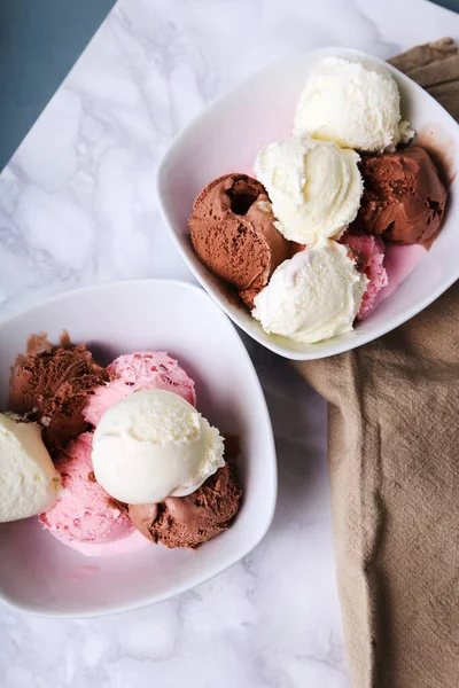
From the viewpoint of this photo, the chocolate ice cream scoop near (x=238, y=233) is 47.1 cm away.
Relative to the camera, the pink ice cream scoop near (x=87, y=508) sits at a depth of 49.0 cm.
The range from the camera to the ice cream scoop near (x=154, y=448) is 46.0 cm.
Seen from the camera, the surface at (x=23, y=338) lies at a depth of 50.2 cm.
The surface at (x=79, y=409) is at a depth of 49.7 cm.
A string stretched from the chocolate ice cream scoop near (x=238, y=233) to the ice cream scoop near (x=154, y=448) would measure 10.2 cm.
Judging by eye, the surface at (x=74, y=366) is 49.7 cm from the camera.
